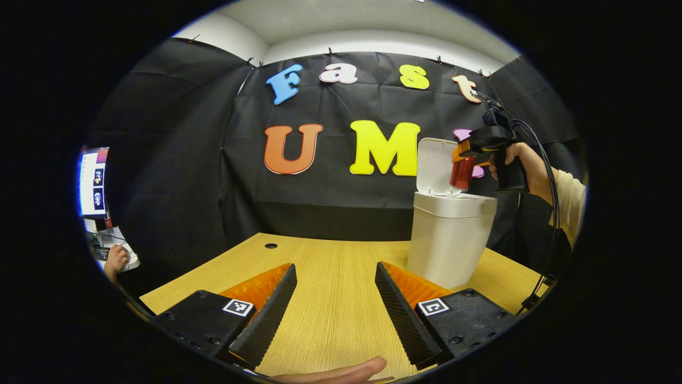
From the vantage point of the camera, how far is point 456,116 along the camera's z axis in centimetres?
70.3

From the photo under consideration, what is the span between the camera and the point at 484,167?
0.650 metres

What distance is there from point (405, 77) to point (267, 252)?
3.968 feet

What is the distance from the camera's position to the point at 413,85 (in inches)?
27.46

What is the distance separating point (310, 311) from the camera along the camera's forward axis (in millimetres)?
268

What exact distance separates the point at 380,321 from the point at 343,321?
7.0 cm

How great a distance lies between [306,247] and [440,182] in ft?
1.807

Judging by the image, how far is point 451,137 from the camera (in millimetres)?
698

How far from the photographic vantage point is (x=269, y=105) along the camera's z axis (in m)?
0.747

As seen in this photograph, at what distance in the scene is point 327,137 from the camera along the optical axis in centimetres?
73.9

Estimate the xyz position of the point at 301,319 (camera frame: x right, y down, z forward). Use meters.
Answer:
(-0.075, 0.265, 0.238)

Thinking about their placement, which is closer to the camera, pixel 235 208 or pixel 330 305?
pixel 330 305

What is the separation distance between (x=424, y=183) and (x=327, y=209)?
1.361ft

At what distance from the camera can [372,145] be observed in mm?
722

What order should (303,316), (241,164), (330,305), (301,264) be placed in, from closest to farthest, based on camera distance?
(303,316) < (330,305) < (301,264) < (241,164)

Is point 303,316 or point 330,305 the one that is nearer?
point 303,316

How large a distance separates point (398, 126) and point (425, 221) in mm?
571

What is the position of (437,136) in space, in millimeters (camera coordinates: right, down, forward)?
(483, -342, 704)

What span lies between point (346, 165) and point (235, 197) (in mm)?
570

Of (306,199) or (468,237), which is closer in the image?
(468,237)

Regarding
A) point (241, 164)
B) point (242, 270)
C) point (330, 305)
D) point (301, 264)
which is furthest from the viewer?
point (241, 164)

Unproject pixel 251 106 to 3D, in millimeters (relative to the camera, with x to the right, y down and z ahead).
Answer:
(-482, -556, 711)

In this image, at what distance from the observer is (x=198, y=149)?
0.552 metres
